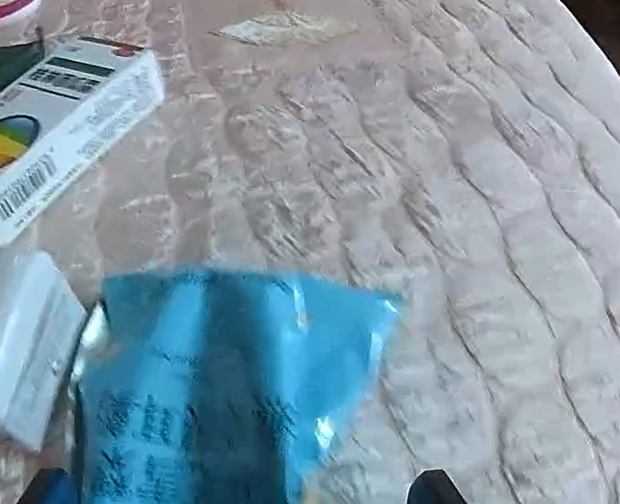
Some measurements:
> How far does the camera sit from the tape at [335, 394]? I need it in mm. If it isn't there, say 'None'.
None
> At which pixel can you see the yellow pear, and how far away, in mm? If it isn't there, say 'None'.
None
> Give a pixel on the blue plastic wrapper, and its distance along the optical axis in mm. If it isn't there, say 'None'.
[219, 493], 121 mm
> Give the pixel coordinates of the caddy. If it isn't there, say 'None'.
None
